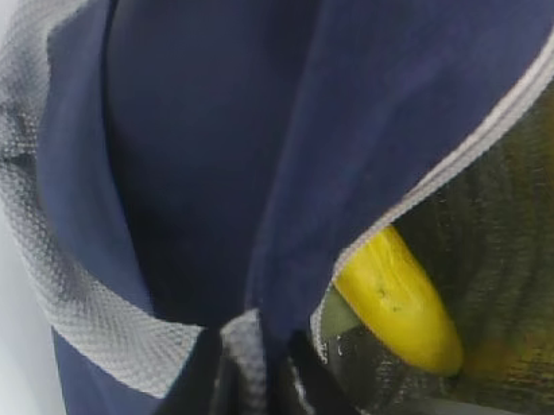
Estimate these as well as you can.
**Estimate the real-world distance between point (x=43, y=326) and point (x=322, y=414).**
21.8 cm

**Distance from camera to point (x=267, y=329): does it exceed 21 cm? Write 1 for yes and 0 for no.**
0

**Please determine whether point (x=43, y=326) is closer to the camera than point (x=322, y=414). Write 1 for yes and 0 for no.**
0

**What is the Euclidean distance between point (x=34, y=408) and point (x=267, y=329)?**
20.0 cm

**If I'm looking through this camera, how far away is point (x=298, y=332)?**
11.2 cm

